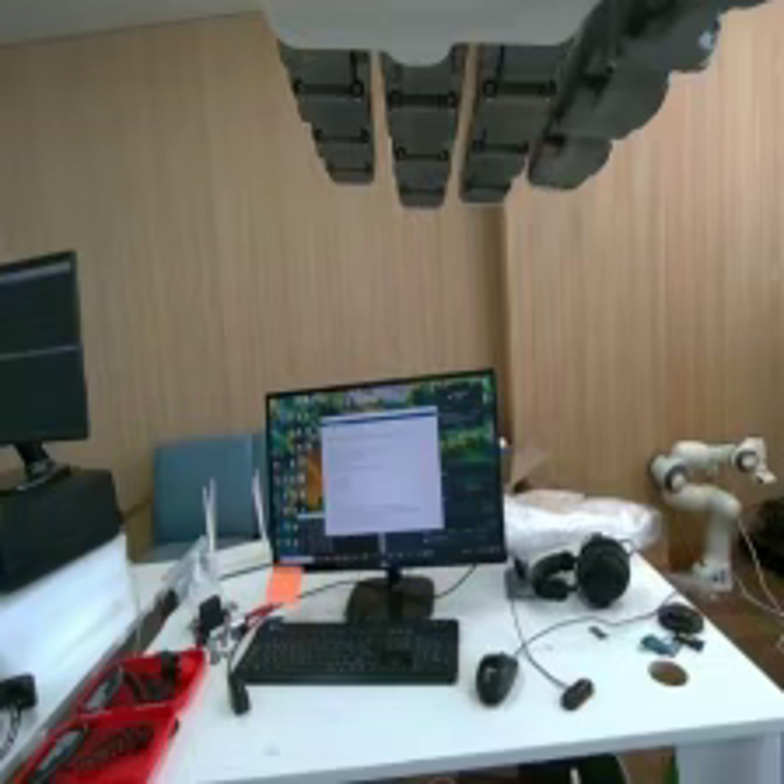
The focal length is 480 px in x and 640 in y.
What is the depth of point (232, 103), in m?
2.606
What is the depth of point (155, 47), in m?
2.601
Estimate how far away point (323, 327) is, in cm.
264.7
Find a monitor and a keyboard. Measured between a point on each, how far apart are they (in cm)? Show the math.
Monitor: pixel (386, 470), depth ~ 109.9 cm
Keyboard: pixel (348, 652), depth ~ 95.4 cm
Difference across the image ~ 26.7 cm
Depth difference = 109.9 - 95.4 = 14.5 cm
Total distance = sqrt(difference across the image**2 + depth difference**2) = sqrt(26.7**2 + 14.5**2) = 30.4 cm
